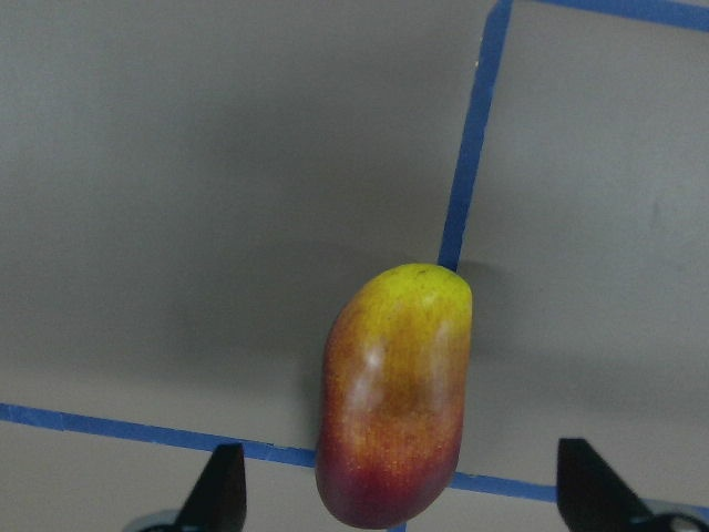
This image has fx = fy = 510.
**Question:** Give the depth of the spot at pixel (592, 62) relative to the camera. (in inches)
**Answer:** Approximately 8.7 in.

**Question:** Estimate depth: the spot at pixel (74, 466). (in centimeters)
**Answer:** I'd estimate 26.2 cm.

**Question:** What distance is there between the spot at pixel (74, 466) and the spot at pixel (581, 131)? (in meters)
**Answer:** About 0.294 m, straight-line.

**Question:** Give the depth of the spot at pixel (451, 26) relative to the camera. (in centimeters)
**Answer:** Somewhere near 21.9 cm.

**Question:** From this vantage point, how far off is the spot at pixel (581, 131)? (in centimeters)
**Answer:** Somewhere near 22.6 cm.

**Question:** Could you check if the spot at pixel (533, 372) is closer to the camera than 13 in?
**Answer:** Yes

